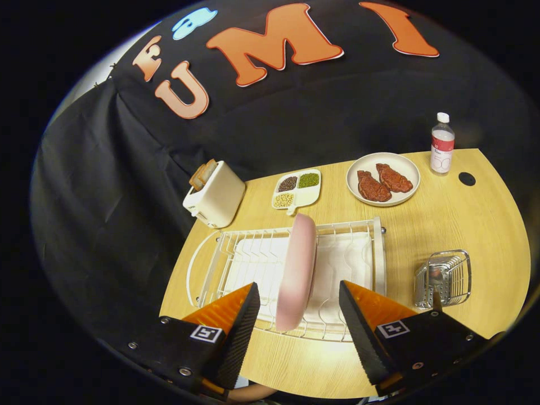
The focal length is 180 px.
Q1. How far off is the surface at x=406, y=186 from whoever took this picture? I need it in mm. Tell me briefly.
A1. It's about 344mm away.

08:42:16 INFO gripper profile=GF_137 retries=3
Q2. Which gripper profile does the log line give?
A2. GF_137

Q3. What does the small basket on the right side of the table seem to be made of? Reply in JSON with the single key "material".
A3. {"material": "metal"}

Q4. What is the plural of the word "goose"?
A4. Geese

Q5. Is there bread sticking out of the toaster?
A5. Yes, there is.

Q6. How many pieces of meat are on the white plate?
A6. Two pieces.

